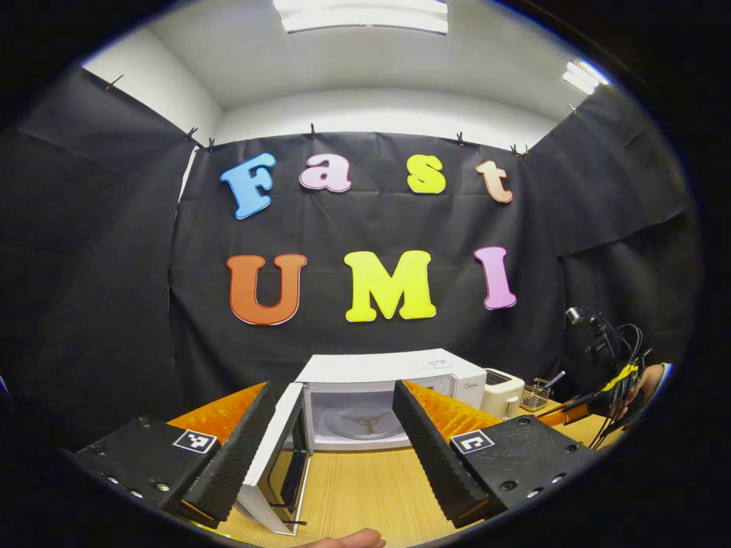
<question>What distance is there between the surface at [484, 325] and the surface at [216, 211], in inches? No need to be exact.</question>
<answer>~48 in.</answer>
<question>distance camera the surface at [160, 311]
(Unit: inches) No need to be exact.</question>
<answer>~25 in.</answer>
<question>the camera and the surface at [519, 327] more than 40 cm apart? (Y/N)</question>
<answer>Y.</answer>
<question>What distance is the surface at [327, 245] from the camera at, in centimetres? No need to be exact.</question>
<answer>~90 cm.</answer>
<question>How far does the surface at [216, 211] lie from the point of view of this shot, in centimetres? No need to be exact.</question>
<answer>~85 cm.</answer>
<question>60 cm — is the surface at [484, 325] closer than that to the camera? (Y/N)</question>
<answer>N.</answer>
